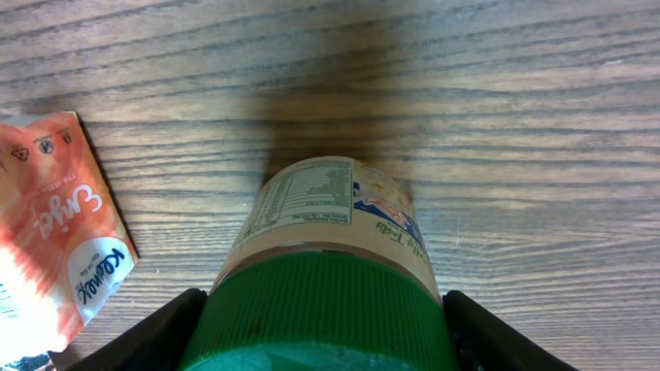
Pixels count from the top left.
What's the 3D distance the spot at <139, 199> to the spot at <597, 88>? A rough figure will do. -> Roughly 18 cm in a straight line.
Work out how far the spot at <191, 49> is from the camera's viewpoint. A rough figure will do. -> Somewhere near 12 cm.
How far does the camera sit from the spot at <139, 199>? A rough figure will do. -> It's about 15 cm away.
How far do you reckon the spot at <191, 49> is from the spot at <303, 194>? A rough figure will do. -> Around 7 cm.
For this image, determine the depth of the spot at <597, 88>. A rough figure will do. -> Somewhere near 11 cm.
